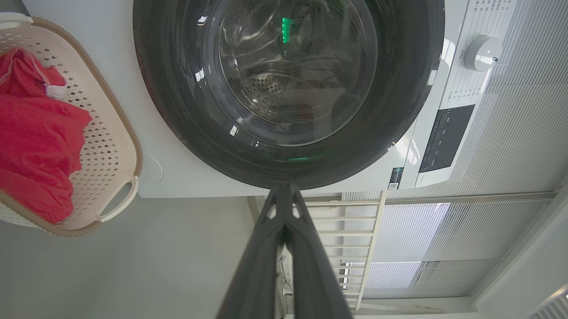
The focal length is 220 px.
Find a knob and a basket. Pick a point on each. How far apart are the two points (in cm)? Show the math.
Knob: pixel (484, 50), depth ~ 33.3 cm
Basket: pixel (111, 152), depth ~ 42.1 cm
Offset across the image ~ 68.2 cm
Depth offset = 42.1 - 33.3 = 8.8 cm
Straight-line distance = sqrt(offset across the image**2 + depth offset**2) = sqrt(68.2**2 + 8.8**2) = 68.8 cm
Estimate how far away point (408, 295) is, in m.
2.18
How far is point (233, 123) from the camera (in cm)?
43.9
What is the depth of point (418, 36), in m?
0.30
